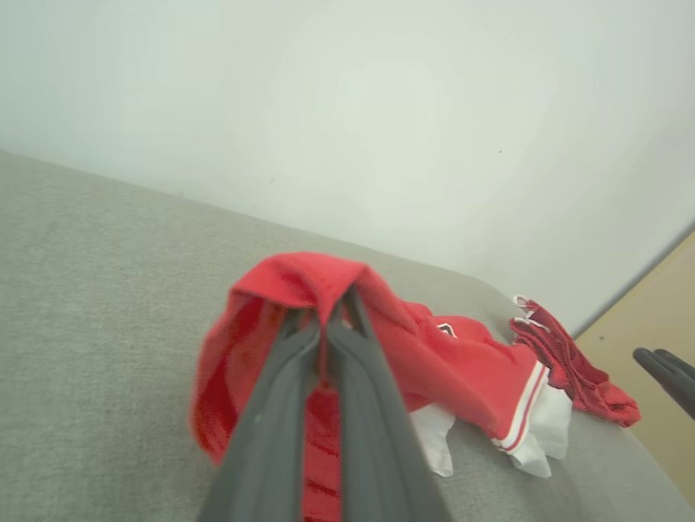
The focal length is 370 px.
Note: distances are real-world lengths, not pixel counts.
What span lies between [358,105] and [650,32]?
56.8 cm

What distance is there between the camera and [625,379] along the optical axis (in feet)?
3.79

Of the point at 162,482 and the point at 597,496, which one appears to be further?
the point at 597,496

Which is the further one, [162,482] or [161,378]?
[161,378]

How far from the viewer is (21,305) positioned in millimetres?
181

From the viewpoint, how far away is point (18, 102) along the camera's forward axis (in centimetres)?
38.8

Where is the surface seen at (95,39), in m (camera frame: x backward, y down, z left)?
(-0.388, -0.253, 0.286)

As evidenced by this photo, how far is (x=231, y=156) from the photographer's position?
52.7 cm

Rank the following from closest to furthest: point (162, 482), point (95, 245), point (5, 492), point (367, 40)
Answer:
point (5, 492) → point (162, 482) → point (95, 245) → point (367, 40)

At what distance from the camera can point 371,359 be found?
7.7cm

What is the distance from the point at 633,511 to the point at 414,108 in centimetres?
57.1

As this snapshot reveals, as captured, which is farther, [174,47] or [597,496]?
[174,47]

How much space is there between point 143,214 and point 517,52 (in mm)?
615

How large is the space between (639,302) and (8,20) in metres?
1.56

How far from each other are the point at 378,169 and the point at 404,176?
5.4 centimetres

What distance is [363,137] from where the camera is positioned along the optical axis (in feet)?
1.95

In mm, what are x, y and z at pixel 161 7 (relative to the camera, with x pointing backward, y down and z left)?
(-399, -290, 212)

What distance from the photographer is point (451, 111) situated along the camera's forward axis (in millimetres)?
627

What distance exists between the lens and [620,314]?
1.21 meters

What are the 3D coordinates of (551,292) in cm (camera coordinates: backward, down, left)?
(-108.3, 9.0, -57.9)

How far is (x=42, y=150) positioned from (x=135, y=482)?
0.47 meters

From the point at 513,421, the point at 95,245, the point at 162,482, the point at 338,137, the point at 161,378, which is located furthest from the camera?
the point at 338,137

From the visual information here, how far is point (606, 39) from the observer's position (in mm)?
655
